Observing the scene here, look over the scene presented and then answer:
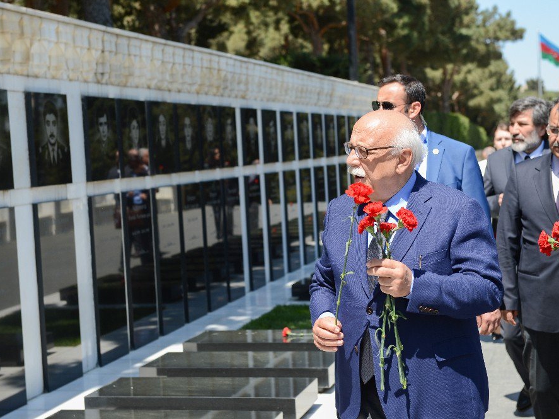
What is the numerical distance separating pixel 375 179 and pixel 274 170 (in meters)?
12.5

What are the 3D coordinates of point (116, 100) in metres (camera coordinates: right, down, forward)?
(-1.67, -1.11, 9.85)

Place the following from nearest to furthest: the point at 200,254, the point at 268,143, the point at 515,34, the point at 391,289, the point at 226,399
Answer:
1. the point at 391,289
2. the point at 226,399
3. the point at 200,254
4. the point at 268,143
5. the point at 515,34

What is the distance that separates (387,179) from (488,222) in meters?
0.59

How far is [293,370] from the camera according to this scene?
25.3ft

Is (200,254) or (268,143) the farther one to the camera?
(268,143)

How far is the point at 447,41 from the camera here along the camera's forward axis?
4945 cm

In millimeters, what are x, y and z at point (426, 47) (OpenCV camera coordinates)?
(7309, -8028, 47910)

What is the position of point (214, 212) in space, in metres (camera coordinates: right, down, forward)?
(-0.87, 0.04, 12.91)

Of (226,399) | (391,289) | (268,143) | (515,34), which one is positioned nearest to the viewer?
(391,289)

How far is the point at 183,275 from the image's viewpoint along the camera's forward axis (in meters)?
11.4

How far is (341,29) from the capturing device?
4687 centimetres

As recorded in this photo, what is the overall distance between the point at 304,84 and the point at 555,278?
12386mm

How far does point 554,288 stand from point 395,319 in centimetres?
249

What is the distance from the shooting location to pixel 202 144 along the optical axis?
12445mm

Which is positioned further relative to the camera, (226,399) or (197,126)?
(197,126)

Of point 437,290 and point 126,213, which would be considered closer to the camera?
point 437,290

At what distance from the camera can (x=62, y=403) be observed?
792cm

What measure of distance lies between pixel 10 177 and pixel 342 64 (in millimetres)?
26962

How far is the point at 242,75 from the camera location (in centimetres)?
1404

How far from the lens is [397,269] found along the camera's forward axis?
3.04 m

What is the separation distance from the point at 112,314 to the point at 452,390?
22.2 feet

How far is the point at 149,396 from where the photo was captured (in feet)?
22.4
